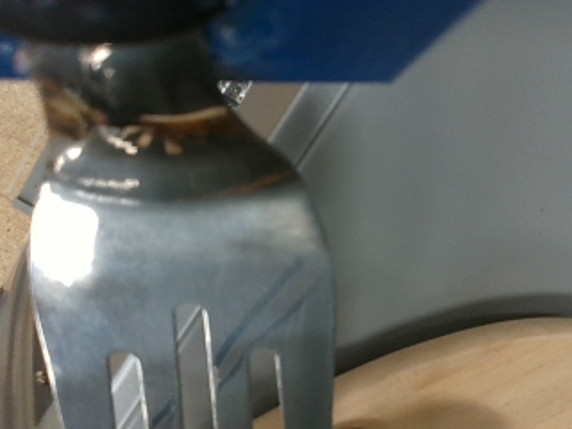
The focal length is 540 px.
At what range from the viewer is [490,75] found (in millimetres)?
133

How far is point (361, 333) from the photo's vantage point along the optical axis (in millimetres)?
150

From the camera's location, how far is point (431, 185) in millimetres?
140

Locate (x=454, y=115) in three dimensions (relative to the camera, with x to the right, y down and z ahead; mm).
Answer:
(39, -24, 135)

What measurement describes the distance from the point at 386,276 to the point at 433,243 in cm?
1.5

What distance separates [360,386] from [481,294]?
45mm

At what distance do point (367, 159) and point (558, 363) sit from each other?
7.5 centimetres

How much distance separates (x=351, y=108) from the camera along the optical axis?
129 mm

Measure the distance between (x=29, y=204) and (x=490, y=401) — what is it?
253 mm

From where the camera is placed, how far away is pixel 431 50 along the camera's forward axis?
0.13 metres

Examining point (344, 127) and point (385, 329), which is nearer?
point (344, 127)

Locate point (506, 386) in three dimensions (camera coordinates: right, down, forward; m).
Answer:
(0.056, 0.046, 0.145)

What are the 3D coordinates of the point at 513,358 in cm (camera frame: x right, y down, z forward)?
(5.7, 3.8, 14.2)

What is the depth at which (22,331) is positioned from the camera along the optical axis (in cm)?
21.3

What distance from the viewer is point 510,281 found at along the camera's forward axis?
0.15 meters

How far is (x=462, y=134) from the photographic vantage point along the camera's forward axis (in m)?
0.14

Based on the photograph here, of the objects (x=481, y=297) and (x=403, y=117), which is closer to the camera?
(x=403, y=117)

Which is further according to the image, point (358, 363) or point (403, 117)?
point (358, 363)

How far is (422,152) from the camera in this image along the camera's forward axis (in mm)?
137

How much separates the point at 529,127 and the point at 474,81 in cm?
2.1
